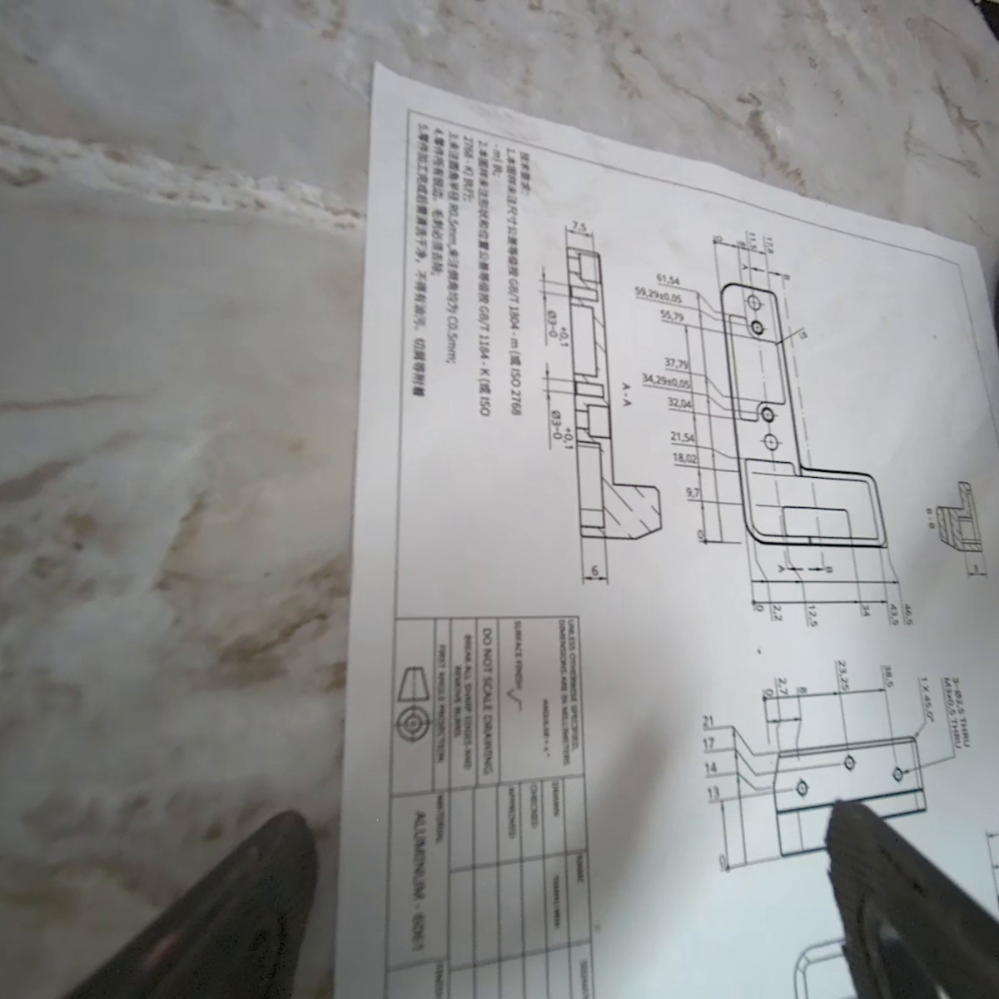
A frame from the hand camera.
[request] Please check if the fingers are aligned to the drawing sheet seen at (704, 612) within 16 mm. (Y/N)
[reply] N
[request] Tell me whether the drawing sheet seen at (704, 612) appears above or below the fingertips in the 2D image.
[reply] above
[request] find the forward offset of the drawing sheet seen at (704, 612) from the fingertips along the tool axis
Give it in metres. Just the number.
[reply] 0.048
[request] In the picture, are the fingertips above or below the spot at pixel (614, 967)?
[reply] above
